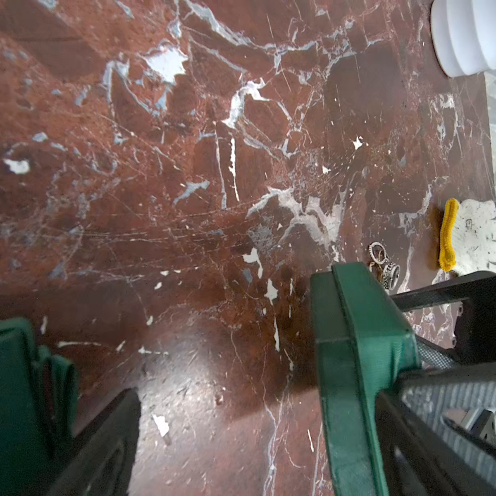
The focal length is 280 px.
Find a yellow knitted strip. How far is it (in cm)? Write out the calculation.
Position in the image: (449, 236)
Endpoints: (446, 271), (450, 198)
Apparent size = sqrt((450 - 446)^2 + (271 - 198)^2) = 73 px
Physical size: about 7.9 cm
Distance from the camera = focal length * physical size / apparent size = 280 * 7.9 / 73 = 30.3 cm
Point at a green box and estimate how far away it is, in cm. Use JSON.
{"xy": [358, 343], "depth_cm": 10.2}
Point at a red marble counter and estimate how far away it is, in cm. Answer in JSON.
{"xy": [165, 171], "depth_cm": 13.2}
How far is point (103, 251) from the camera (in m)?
0.115
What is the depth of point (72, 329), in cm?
10.7
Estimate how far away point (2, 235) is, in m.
0.096
